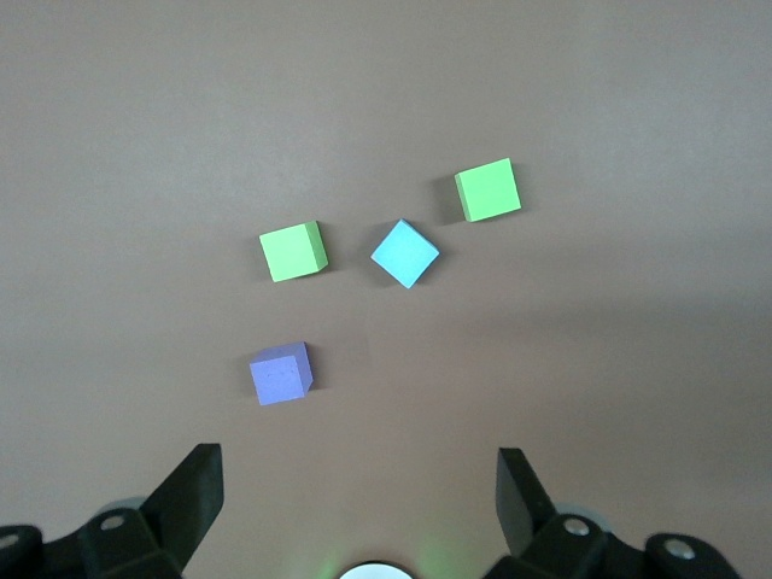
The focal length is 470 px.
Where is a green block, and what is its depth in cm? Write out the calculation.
Pixel: (486, 187)
Opposite edges: (461, 197), (515, 183)
Size in pixels = √((515 - 461)² + (197 - 183)²) = 56 px
True size ≈ 6.5 cm
Distance = focal length · true size / size in pixels = 470 · 6.5 / 56 = 54.6 cm
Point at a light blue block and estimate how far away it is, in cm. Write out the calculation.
Pixel: (403, 253)
Opposite edges: (386, 237), (424, 270)
Size in pixels = √((424 - 386)² + (270 - 237)²) = 50 px
True size ≈ 6.1 cm
Distance = focal length · true size / size in pixels = 470 · 6.1 / 50 = 57.3 cm
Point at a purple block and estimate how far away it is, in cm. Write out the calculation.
Pixel: (280, 368)
Opposite edges: (254, 379), (309, 367)
Size in pixels = √((309 - 254)² + (379 - 367)²) = 56 px
True size ≈ 7.4 cm
Distance = focal length · true size / size in pixels = 470 · 7.4 / 56 = 62.1 cm
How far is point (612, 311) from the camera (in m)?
0.635
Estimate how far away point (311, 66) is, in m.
0.587
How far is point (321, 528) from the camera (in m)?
0.717
